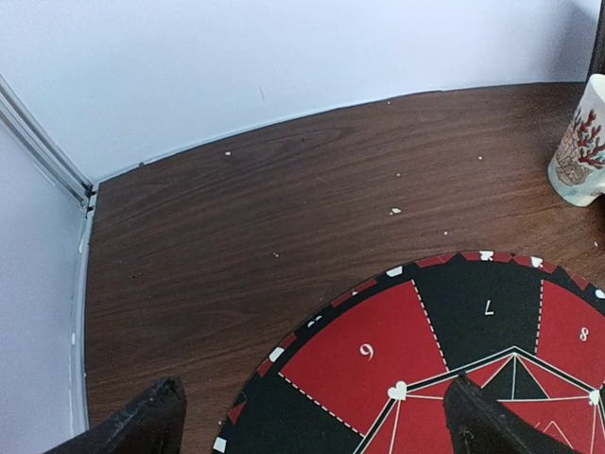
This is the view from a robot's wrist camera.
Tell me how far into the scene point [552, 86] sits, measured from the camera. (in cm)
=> I'd say 41.1 centimetres.
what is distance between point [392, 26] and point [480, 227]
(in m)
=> It comes to 0.260 metres.
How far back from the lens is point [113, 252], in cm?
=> Roughly 32.4 centimetres.
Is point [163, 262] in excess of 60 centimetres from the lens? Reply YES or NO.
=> NO
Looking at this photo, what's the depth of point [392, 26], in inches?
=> 12.8 inches, roughly.
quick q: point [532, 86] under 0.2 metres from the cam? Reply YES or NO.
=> NO
